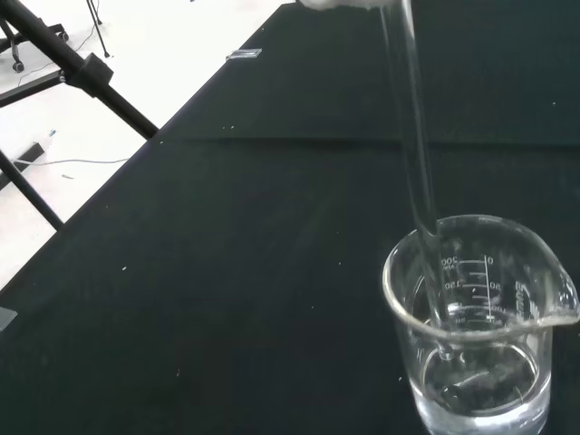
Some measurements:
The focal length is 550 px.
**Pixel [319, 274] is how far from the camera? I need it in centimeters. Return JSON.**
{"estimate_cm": 38.0}

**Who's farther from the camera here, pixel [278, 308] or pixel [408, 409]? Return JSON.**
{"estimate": "pixel [278, 308]"}

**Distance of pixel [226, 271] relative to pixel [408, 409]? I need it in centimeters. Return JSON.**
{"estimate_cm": 17.1}

